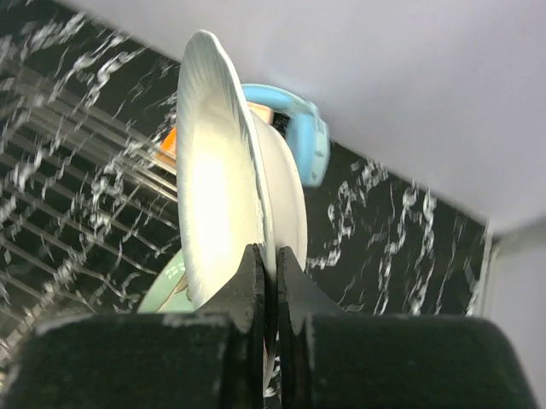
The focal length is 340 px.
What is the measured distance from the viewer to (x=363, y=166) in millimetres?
602

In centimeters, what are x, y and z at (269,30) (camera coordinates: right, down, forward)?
(-1.0, -25.5, 47.6)

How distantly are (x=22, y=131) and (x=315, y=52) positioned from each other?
1.459ft

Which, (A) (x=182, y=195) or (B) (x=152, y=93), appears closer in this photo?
(A) (x=182, y=195)

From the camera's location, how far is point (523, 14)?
1.102ft

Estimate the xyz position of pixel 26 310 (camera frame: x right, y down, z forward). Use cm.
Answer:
(-30.6, 12.6, 40.4)

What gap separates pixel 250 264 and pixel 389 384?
86 millimetres

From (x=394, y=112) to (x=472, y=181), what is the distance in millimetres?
186

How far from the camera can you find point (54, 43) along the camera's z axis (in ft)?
1.829

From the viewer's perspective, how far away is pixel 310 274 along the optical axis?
0.502 m

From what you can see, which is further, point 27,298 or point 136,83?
point 136,83

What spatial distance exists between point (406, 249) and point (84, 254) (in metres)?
0.486

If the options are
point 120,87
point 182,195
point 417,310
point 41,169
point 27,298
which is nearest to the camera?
point 182,195

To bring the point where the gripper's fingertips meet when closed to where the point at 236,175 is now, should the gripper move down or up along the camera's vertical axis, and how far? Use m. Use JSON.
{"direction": "up", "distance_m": 0.040}

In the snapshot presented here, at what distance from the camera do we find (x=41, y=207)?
0.454m

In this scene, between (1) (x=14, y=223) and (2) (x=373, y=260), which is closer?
(1) (x=14, y=223)

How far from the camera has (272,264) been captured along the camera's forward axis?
11.3cm

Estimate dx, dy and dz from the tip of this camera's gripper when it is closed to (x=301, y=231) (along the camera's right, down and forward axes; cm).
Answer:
(1.4, -0.8, 1.1)

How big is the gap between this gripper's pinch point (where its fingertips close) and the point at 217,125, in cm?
10.5

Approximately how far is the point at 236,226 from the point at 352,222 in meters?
0.365

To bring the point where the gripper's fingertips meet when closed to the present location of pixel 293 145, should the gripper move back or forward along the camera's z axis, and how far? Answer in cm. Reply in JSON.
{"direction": "forward", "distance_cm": 31.9}

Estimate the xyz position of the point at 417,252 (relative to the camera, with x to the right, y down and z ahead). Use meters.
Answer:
(0.237, 0.075, 0.558)

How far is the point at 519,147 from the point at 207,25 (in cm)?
49.0

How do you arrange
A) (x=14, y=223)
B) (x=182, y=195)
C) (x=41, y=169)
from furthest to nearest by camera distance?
(x=41, y=169), (x=14, y=223), (x=182, y=195)

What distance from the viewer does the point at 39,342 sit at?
0.106 feet

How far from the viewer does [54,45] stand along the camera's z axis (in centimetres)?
55.7

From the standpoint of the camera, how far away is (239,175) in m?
0.215
